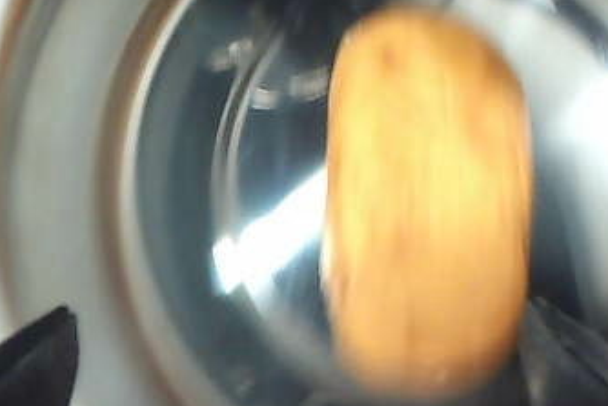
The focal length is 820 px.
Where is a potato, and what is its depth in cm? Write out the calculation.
Location: (428, 197)
Opposite edges: (327, 198), (532, 207)
Size in pixels = sqrt((532 - 327)^2 + (207 - 198)^2) = 205 px
True size: about 4.7 cm
Depth = focal length * true size / size in pixels = 820 * 4.7 / 205 = 18.8 cm
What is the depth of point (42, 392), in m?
0.108
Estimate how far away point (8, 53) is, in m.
0.178
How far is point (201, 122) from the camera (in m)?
0.230
